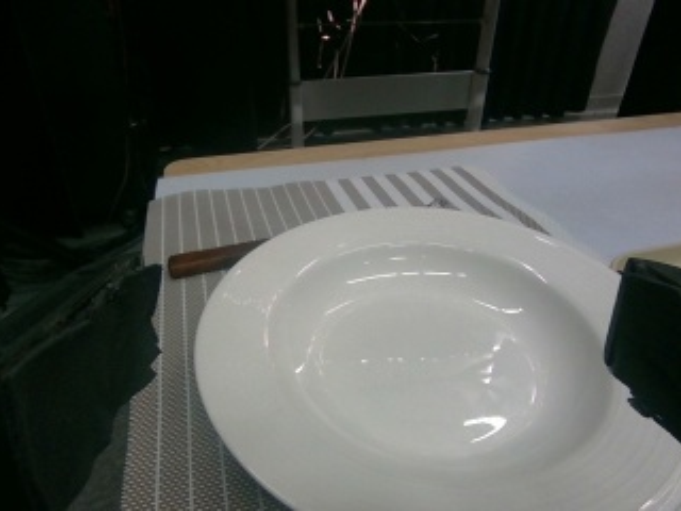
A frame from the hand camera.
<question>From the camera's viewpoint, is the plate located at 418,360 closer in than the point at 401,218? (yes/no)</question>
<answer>Yes</answer>
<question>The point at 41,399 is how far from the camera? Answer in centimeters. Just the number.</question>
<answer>5.7</answer>
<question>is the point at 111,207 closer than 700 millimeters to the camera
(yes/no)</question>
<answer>No</answer>
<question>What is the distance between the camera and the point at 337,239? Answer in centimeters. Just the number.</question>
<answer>27.6</answer>
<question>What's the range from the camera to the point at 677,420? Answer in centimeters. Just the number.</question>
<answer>7.4</answer>
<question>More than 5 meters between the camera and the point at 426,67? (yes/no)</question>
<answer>No</answer>
